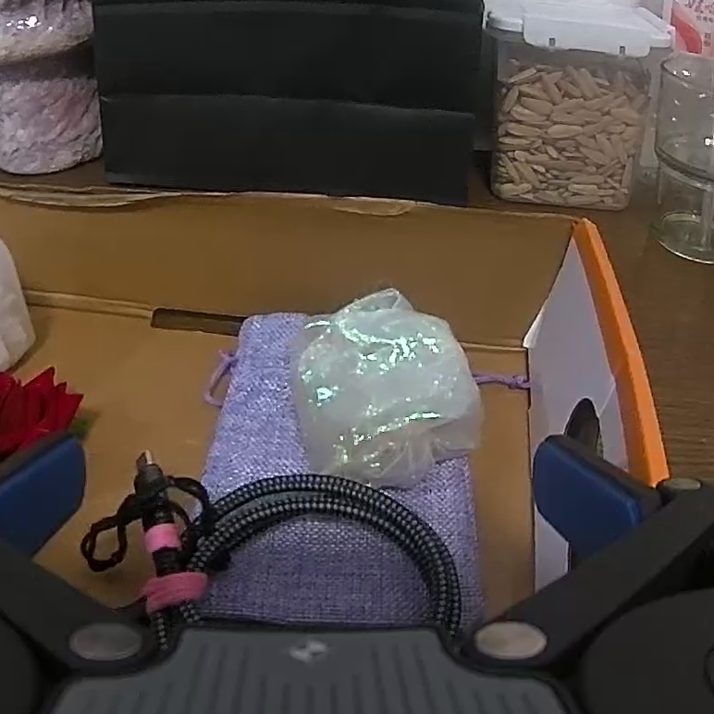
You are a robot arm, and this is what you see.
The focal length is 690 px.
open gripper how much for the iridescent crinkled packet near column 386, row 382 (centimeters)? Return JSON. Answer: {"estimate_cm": 5.8}
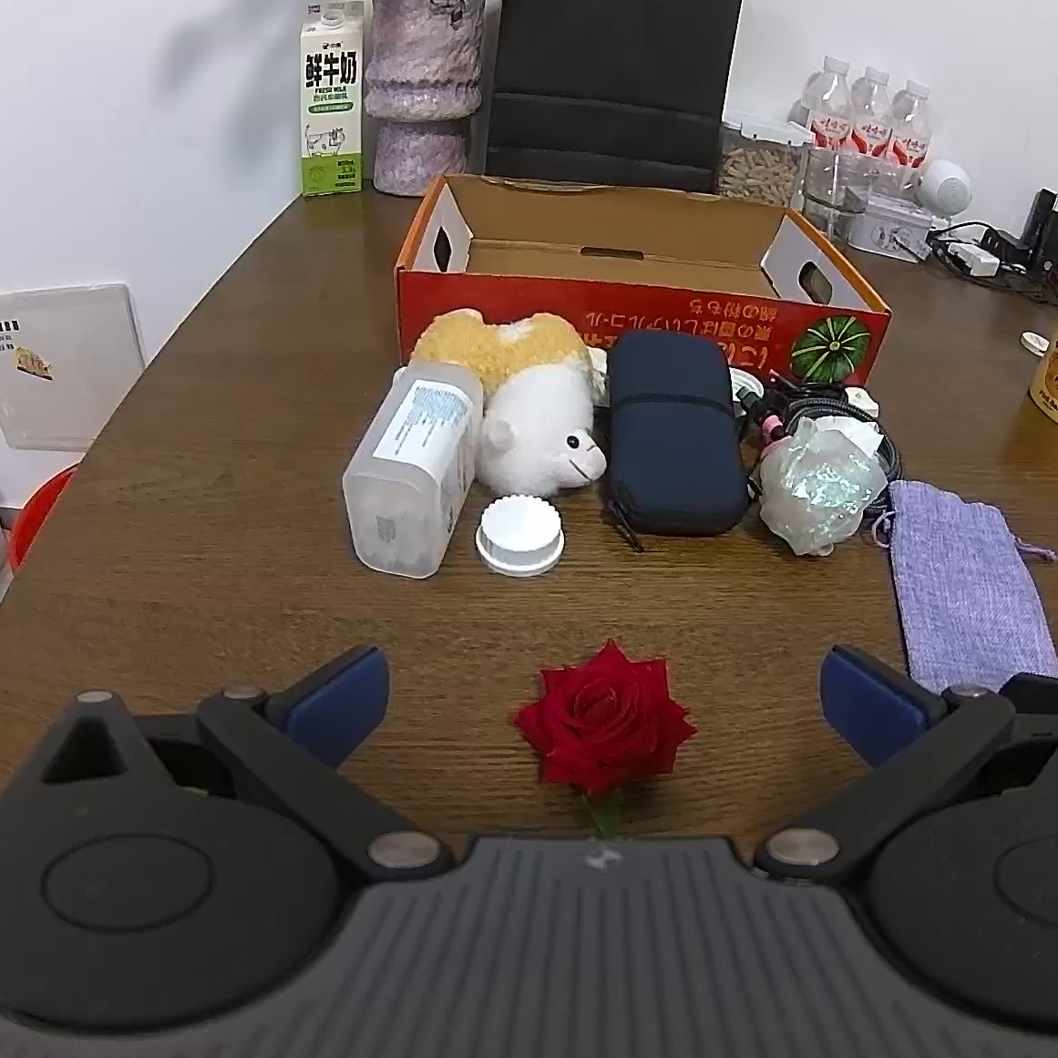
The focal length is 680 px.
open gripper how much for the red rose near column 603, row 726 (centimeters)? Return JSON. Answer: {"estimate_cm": 5.4}
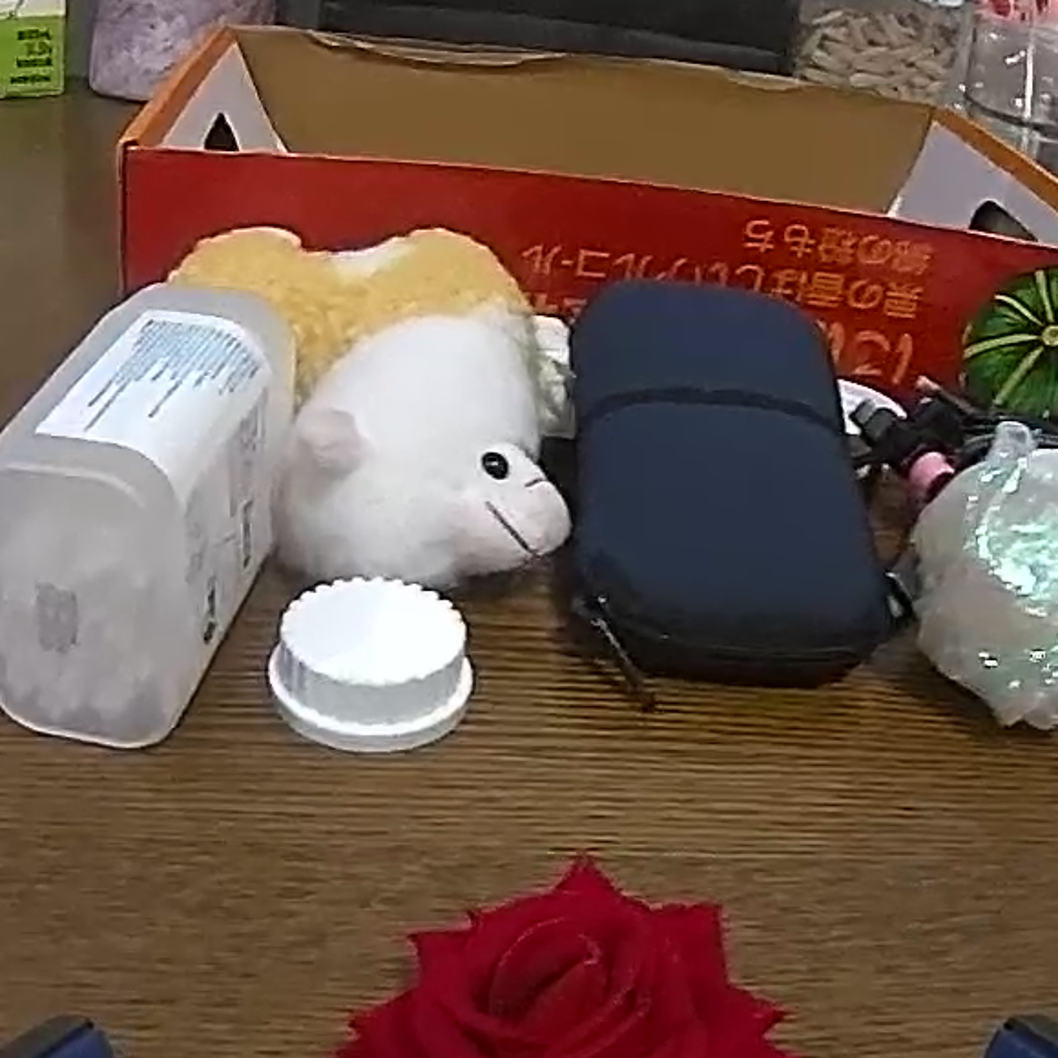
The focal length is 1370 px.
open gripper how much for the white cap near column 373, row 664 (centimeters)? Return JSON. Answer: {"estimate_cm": 4.1}
